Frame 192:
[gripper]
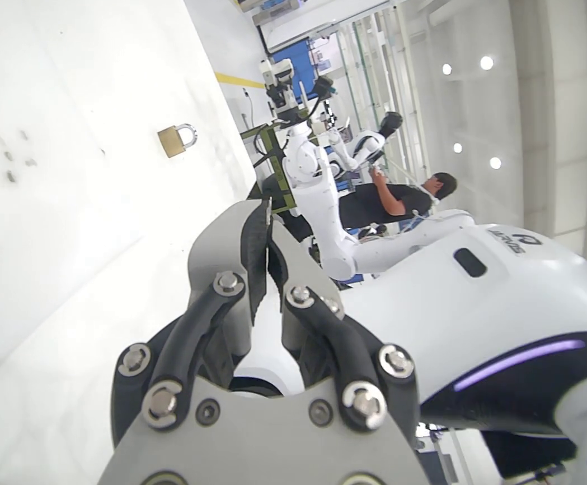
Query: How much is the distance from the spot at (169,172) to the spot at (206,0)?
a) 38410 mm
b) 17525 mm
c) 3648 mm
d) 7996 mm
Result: c
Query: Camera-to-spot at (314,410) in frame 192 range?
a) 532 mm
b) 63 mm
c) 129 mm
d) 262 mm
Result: b
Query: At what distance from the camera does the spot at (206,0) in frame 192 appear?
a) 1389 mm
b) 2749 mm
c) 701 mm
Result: b
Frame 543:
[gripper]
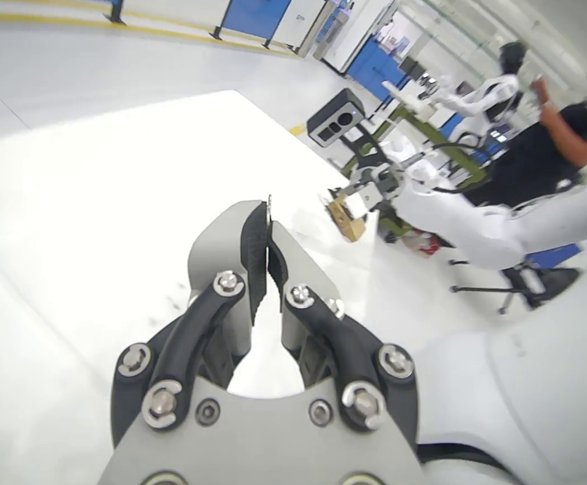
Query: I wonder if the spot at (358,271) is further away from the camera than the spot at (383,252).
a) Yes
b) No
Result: b
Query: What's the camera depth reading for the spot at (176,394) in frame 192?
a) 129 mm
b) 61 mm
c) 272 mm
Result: b
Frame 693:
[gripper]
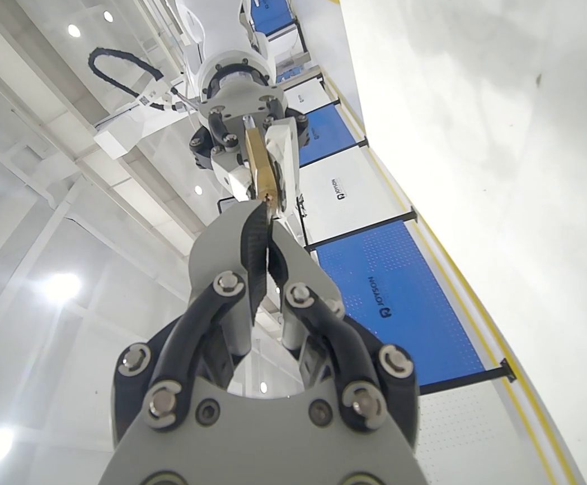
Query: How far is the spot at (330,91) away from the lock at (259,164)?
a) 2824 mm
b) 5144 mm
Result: b
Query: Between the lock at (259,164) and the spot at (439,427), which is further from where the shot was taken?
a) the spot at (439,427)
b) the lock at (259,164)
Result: a
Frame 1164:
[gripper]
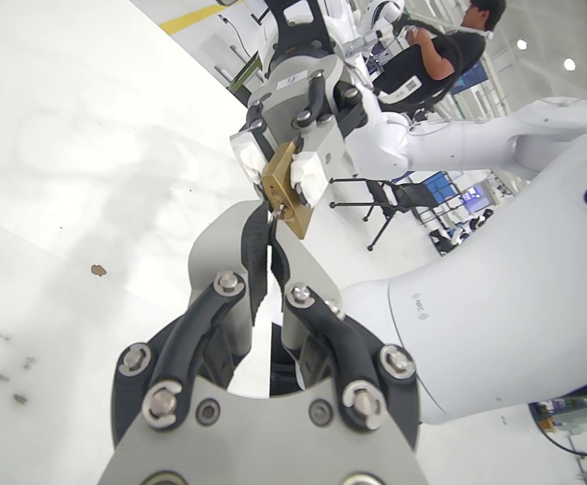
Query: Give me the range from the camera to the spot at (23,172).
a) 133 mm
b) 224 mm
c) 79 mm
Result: b
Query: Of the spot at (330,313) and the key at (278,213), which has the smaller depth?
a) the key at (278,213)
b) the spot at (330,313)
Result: b
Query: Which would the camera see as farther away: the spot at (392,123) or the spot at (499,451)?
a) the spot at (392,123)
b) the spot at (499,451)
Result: b
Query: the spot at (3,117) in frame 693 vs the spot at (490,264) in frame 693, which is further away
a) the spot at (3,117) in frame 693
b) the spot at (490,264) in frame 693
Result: a
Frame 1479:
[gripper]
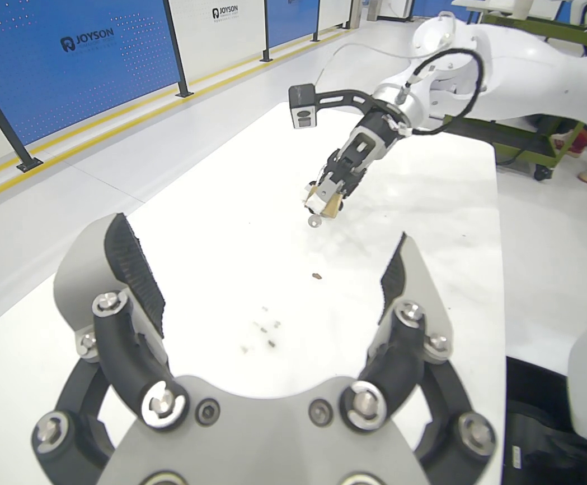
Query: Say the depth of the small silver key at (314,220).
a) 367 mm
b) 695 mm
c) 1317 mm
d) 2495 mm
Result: a
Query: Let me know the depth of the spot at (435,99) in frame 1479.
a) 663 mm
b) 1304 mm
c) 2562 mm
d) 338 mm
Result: d
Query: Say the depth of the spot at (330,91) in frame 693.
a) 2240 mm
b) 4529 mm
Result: b
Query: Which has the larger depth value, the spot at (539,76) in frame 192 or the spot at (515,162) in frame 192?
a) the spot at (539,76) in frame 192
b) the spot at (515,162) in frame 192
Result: b
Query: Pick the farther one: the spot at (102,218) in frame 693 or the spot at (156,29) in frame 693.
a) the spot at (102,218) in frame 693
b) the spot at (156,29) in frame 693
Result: b
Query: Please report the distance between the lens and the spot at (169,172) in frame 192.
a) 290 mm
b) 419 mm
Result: b
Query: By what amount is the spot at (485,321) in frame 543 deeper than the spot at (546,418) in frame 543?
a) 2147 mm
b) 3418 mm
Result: a
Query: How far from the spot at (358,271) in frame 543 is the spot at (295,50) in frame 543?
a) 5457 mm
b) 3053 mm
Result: a
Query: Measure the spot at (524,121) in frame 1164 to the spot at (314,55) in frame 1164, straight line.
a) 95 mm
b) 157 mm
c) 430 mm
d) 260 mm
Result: c
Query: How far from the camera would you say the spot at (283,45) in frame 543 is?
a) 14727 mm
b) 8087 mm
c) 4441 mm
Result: c
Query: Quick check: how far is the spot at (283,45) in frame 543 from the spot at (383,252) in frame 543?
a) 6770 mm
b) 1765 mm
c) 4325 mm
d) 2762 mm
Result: c
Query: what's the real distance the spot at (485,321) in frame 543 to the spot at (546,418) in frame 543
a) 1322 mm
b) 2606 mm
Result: b
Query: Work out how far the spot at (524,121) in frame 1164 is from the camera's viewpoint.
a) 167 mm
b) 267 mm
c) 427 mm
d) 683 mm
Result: c
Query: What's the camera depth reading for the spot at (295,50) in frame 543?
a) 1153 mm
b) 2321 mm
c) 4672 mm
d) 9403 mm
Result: c
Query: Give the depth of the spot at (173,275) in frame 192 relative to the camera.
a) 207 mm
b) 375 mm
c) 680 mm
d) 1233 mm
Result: b
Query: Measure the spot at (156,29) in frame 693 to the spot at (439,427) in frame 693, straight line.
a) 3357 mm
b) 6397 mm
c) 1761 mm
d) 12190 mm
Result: b
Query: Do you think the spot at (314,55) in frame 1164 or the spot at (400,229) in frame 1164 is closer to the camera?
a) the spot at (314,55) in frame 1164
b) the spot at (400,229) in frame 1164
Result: a
